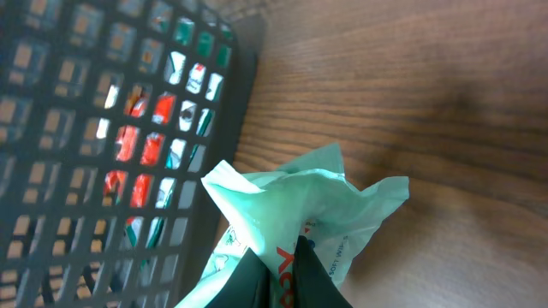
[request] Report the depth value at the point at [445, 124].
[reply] Roughly 6.8 inches.
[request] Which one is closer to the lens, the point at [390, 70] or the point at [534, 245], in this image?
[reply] The point at [534, 245].
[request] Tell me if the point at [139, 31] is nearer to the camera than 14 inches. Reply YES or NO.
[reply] YES.
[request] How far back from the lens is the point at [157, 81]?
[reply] Roughly 8.9 inches.
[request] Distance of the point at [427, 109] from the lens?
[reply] Roughly 7.2 inches.
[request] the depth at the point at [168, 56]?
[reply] Roughly 9.1 inches.
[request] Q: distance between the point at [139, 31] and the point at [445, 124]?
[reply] Roughly 9.0 inches.
